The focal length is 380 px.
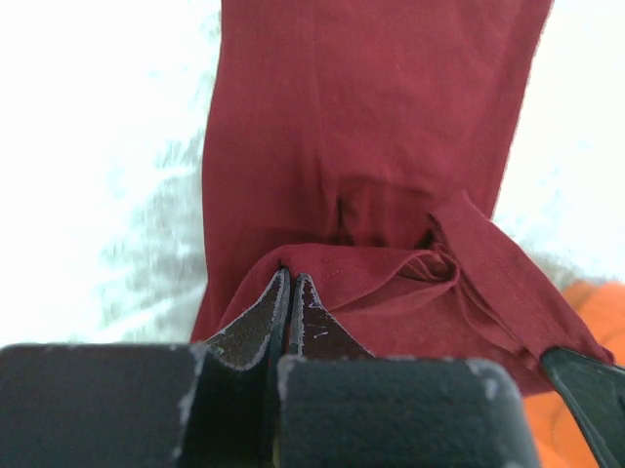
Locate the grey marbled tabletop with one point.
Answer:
(146, 244)

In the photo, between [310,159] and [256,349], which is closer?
[256,349]

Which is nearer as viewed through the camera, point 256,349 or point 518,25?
point 256,349

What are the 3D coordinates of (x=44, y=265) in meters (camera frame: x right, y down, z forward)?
(-0.133, 0.015, 0.188)

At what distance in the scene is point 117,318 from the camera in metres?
0.210

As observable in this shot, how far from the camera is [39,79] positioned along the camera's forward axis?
170mm

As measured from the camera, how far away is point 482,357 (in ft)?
0.719

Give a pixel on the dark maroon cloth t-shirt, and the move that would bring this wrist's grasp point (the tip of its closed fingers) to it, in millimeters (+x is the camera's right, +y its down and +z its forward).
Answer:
(361, 127), offset (38, -86, 89)

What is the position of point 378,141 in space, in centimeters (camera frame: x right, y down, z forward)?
(4.3, -6.1, 24.6)

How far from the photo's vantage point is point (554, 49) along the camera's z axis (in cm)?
31.5

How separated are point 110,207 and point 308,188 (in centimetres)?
10.8

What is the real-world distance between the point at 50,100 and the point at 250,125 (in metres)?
0.094

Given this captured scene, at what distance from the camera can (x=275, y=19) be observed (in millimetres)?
201

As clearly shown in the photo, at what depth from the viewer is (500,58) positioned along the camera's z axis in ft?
0.926

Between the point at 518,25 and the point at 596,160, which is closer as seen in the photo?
the point at 518,25

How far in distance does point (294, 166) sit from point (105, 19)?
0.115 metres

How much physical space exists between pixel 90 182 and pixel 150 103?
0.050 m

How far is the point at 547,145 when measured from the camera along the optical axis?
13.41 inches

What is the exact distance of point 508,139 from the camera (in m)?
0.305
